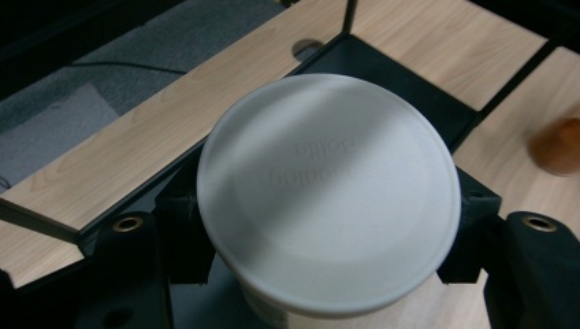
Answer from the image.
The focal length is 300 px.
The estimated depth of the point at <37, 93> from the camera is 141.5 centimetres.
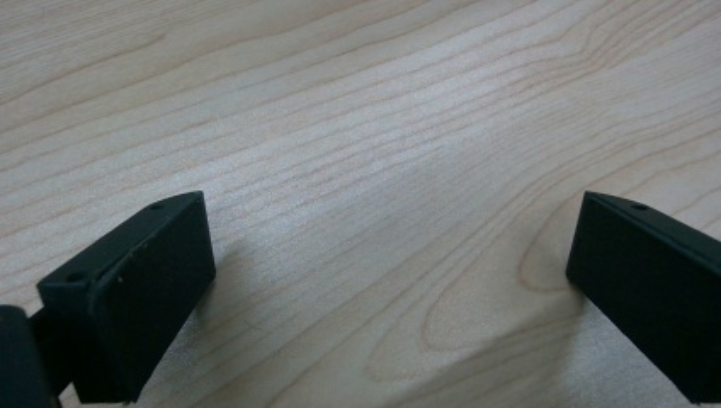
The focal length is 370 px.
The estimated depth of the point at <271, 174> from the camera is 9.7 centimetres.
